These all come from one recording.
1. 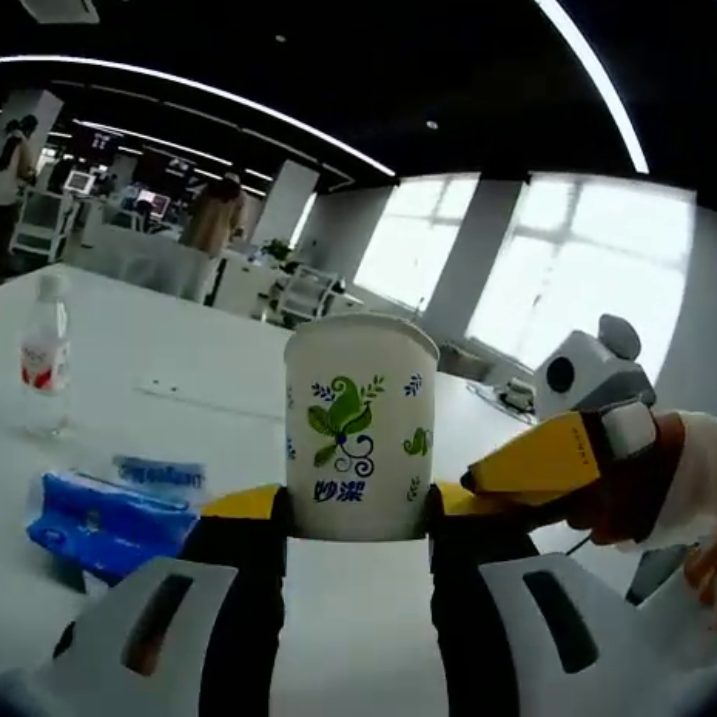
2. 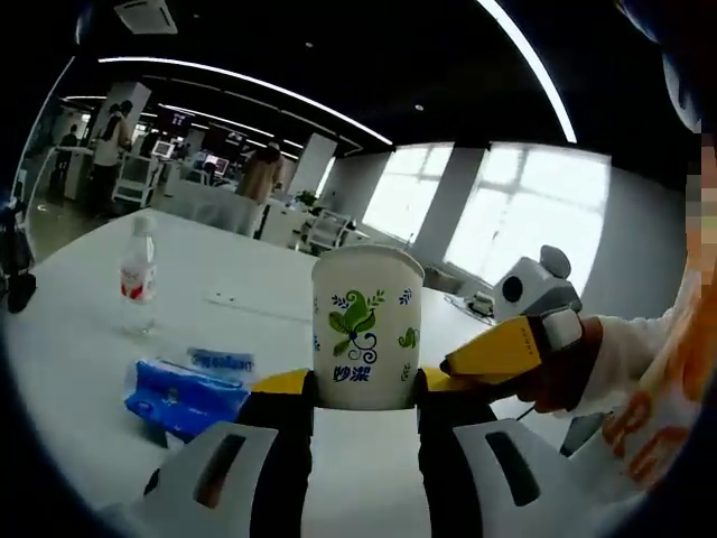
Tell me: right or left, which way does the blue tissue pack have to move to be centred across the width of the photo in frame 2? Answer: Right.
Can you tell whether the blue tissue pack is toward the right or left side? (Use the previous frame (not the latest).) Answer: Left.
